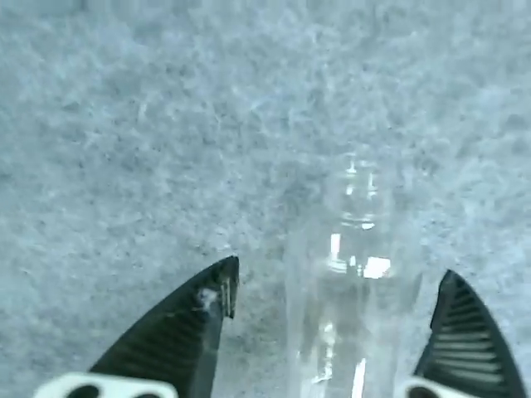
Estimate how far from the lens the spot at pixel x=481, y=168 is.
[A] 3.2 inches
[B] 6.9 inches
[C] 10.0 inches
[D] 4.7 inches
[D]
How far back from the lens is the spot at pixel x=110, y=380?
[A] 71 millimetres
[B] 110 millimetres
[A]
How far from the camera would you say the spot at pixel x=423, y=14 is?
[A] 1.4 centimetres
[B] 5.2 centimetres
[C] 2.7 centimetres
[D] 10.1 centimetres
[D]
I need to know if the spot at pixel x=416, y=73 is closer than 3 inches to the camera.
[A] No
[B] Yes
[A]
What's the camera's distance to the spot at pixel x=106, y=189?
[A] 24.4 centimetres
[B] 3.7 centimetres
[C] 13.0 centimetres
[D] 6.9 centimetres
[C]
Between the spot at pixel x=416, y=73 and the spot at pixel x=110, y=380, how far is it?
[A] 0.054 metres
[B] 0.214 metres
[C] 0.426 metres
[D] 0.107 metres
[D]
